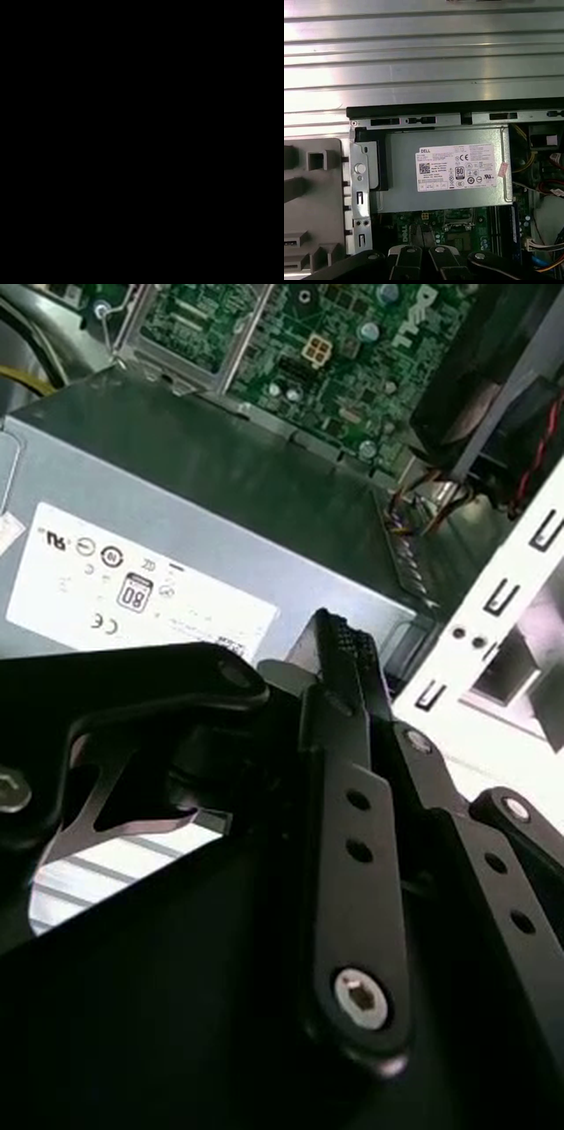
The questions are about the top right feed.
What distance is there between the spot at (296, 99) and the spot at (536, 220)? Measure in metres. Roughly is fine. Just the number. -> 0.44
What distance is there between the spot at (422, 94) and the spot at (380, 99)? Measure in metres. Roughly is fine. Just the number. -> 0.07
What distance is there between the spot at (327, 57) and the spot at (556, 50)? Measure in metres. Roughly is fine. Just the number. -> 0.39
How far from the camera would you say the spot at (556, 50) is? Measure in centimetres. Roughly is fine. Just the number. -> 41
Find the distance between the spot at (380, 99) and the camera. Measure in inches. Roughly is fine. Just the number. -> 15
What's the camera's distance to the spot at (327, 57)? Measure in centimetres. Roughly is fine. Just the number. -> 38
